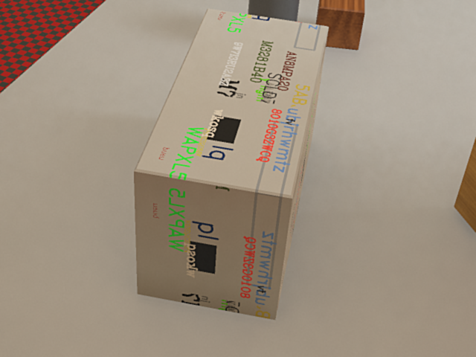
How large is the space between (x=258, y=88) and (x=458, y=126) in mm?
161

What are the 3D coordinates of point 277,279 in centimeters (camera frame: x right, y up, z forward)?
(1.6, -4.1, 33.6)

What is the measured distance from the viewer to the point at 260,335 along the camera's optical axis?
34.7 centimetres

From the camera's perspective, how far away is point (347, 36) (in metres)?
0.52

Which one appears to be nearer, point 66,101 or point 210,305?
point 210,305

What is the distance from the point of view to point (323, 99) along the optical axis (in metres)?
0.48

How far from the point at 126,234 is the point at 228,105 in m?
0.09

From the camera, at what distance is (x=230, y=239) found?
326mm

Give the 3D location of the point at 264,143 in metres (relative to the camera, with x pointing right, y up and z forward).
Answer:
(0.011, 0.014, 0.330)

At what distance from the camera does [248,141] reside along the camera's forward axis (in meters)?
0.33

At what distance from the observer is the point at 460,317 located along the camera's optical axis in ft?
1.18

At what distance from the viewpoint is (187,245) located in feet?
1.09

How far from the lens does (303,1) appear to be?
1.866ft

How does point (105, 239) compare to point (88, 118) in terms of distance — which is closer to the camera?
point (105, 239)

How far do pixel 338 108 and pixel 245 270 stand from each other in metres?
0.17

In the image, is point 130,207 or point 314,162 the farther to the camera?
point 314,162

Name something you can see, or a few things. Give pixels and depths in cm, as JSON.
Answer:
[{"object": "box", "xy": [229, 164], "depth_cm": 31.8}]

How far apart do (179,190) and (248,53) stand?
0.307 ft
